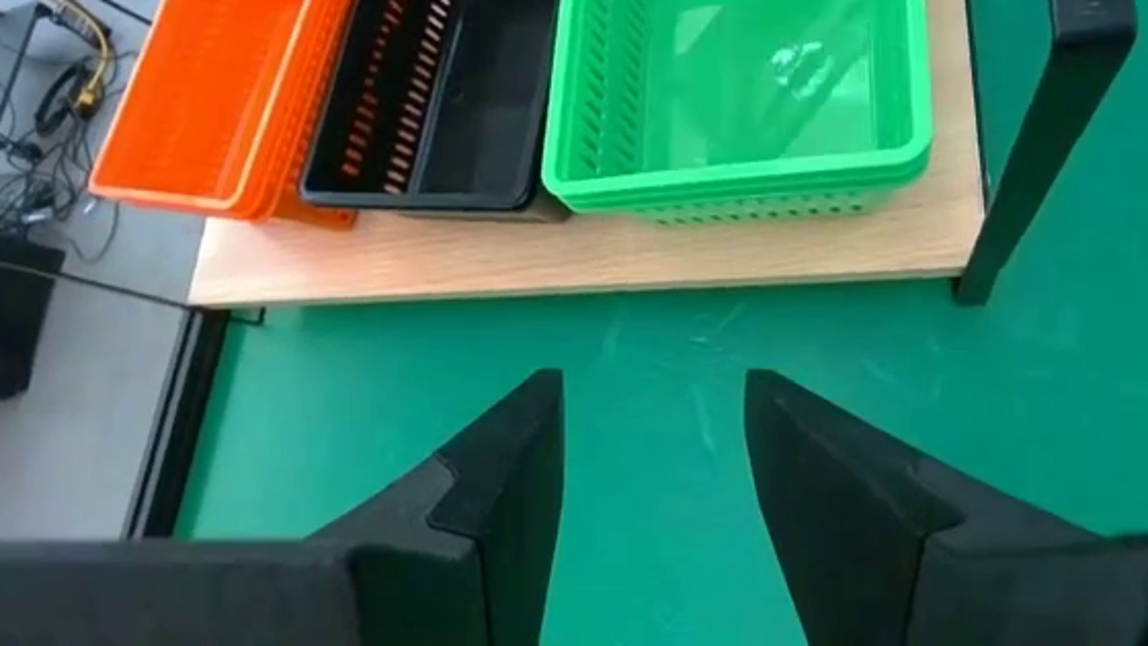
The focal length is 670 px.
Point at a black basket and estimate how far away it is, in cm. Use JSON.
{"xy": [427, 144], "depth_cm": 33.3}
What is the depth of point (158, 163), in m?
0.34
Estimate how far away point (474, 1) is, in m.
0.35
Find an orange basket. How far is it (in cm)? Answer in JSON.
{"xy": [210, 140], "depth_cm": 36.5}
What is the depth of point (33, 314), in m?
1.86
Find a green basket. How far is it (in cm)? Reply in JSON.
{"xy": [743, 93], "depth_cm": 26.7}
